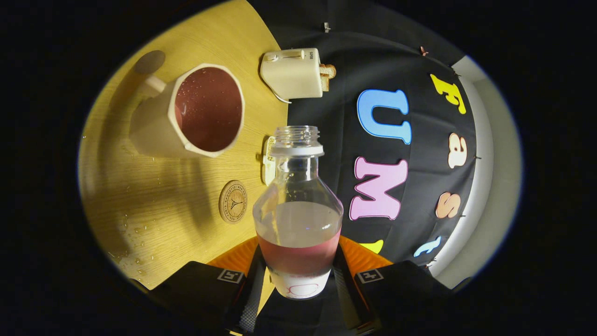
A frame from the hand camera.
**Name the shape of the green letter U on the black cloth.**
The letter U is blue, not green.

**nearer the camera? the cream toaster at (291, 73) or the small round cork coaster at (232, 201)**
small round cork coaster

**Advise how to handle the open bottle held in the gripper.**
Keep it upright to avoid spilling.

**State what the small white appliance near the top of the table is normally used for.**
Toasting bread.

